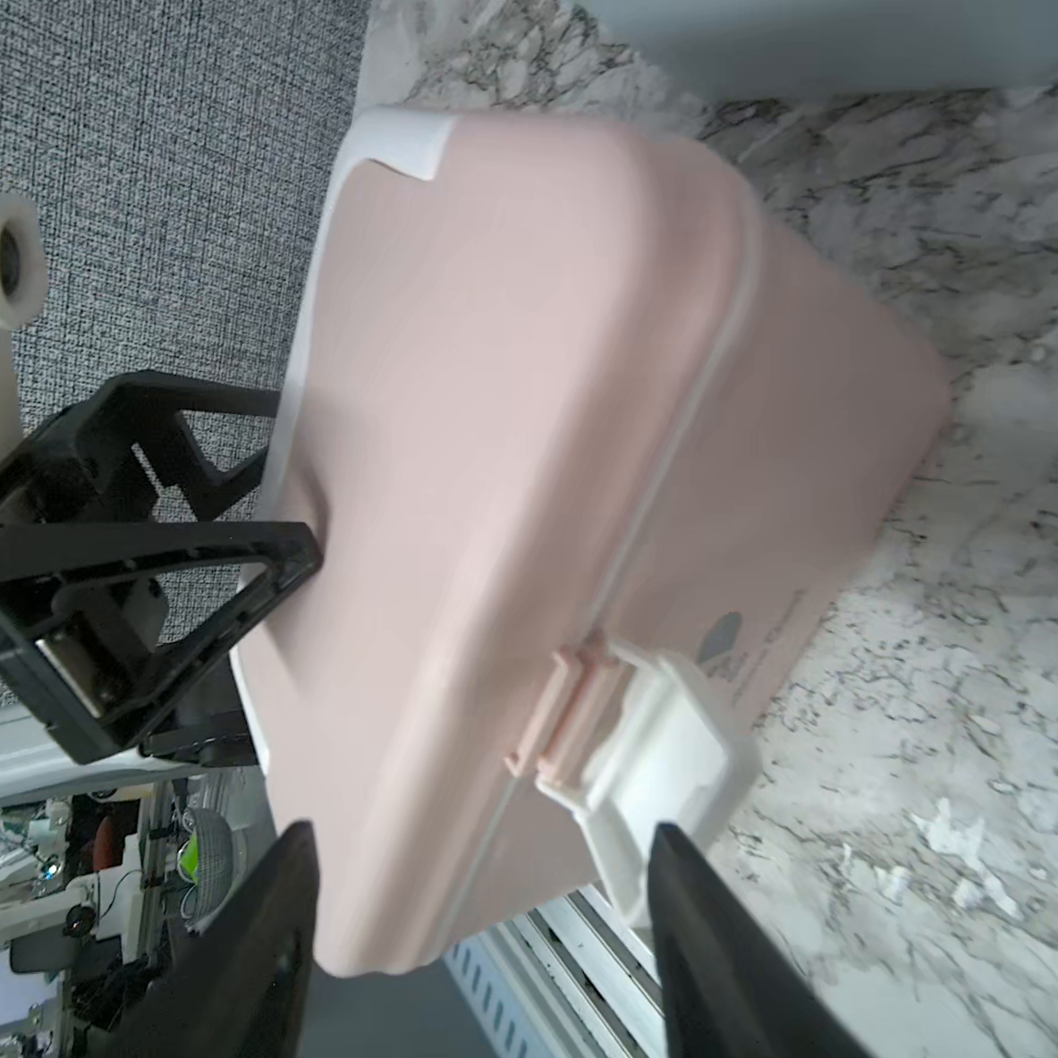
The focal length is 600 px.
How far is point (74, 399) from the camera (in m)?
0.61
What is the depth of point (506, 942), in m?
0.33
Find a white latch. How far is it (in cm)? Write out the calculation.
Pixel: (669, 769)
Edge pixels: (585, 839), (709, 682)
Span in the image = √((709 − 585)² + (839 − 682)²) = 200 px
True span ≈ 4.1 cm
Distance from the camera = focal length × true span / span in the image = 600 × 4.1 / 200 = 12.3 cm
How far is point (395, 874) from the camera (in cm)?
14.5
